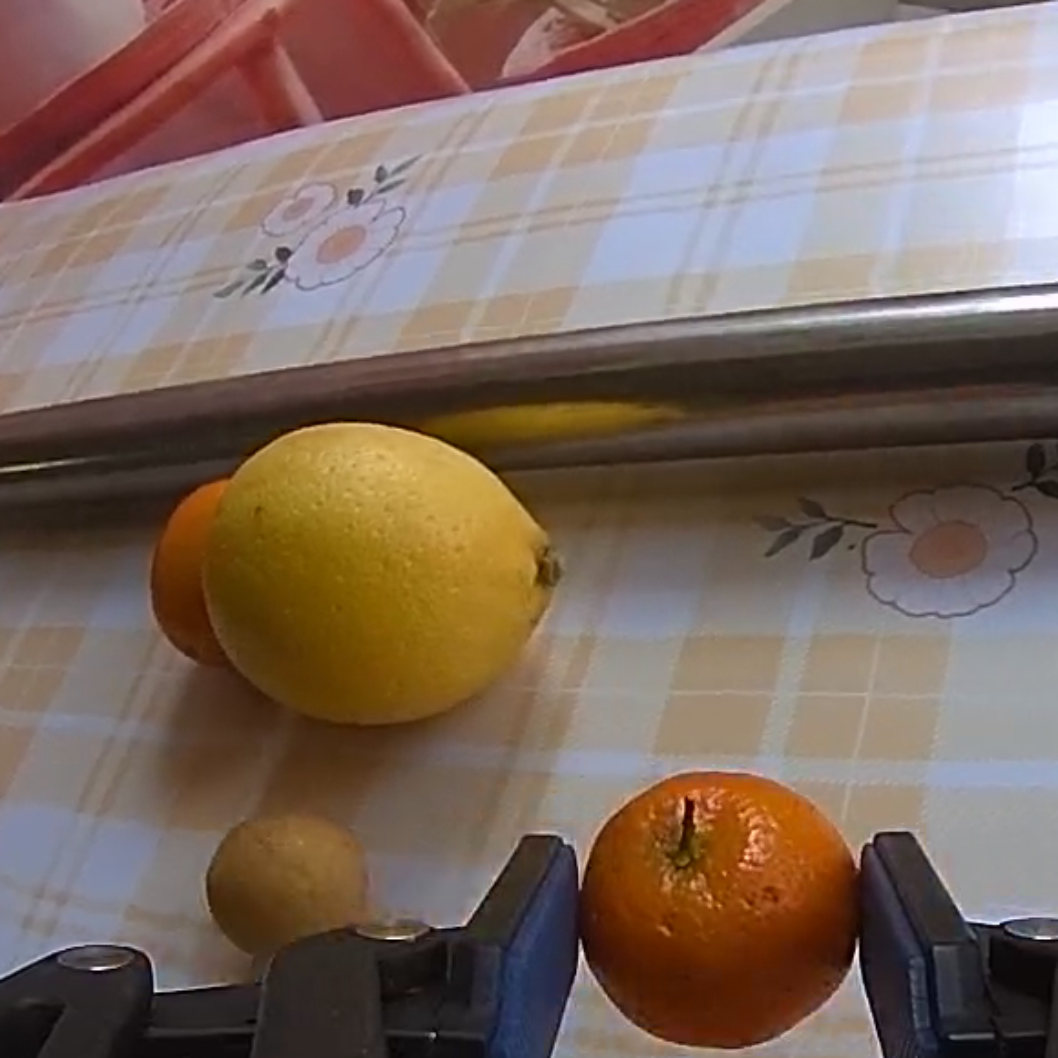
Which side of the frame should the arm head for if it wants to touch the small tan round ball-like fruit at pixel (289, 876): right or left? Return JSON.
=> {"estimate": "left"}
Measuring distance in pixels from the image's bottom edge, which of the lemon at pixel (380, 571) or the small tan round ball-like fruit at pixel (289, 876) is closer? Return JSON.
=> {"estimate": "the small tan round ball-like fruit"}
